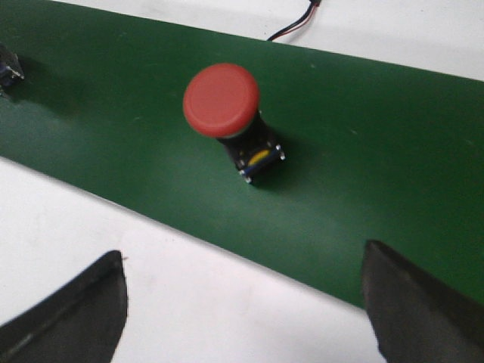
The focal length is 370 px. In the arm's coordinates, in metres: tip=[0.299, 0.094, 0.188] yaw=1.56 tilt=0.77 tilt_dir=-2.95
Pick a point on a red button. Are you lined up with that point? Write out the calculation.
Red button: pixel (221, 100)
Where the gripper would land if it went straight down: (295, 303)
Error right in the image ≈ -0.016 m
Error up in the image ≈ 0.084 m
Image right, in the arm's axes = (cos(yaw), sin(yaw)) = (cos(1.56), sin(1.56)) = (0.011, 1.000)
Image up, in the arm's axes = (-sin(yaw), cos(yaw)) = (-1.000, 0.011)
Move = error right · image right + error up · image up = -0.016 · (0.011, 1.000) + 0.084 · (-1.000, 0.011) = (-0.084, -0.015) m
Target = tip + move = (0.299, 0.094) + (-0.084, -0.015) = (0.215, 0.079) m
Distance to move = √((-0.084)² + (-0.015)²) = 0.085 m
Lined up (within 0.02 m)? 0.085 ≥ 0.02, so no
